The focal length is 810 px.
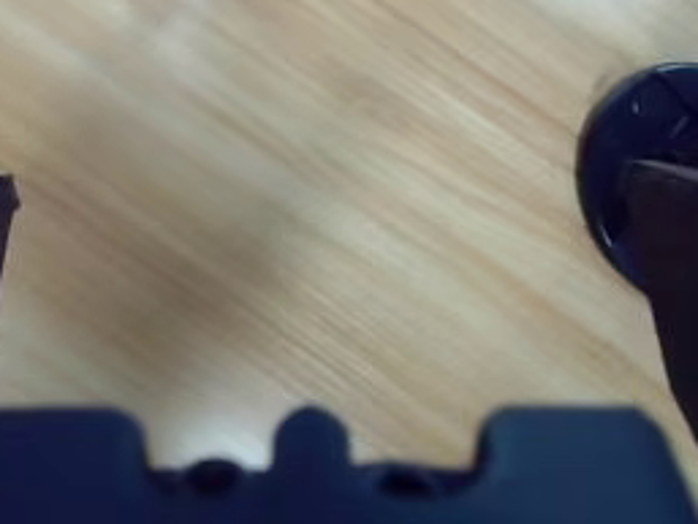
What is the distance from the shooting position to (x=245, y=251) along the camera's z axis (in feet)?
1.02

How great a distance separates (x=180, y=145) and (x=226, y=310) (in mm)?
67

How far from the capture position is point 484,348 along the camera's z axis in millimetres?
330

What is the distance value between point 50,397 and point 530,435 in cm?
26.3

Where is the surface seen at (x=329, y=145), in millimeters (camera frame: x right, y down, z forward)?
(-8, -48, 326)

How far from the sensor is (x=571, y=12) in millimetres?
361

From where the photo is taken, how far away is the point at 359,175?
32.7cm

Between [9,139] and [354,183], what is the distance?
134 mm

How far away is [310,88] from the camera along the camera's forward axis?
0.33m

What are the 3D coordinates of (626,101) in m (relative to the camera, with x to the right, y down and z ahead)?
(0.118, -0.069, 0.347)

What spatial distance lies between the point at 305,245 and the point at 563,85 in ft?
0.45

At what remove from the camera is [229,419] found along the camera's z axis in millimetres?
302

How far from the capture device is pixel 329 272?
319mm

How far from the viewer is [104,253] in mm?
299

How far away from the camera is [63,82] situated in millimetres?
303

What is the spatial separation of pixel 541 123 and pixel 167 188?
16.2cm

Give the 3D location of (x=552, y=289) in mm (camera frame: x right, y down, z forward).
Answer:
(84, 11, 341)

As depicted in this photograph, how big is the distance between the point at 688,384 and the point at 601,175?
25.2cm
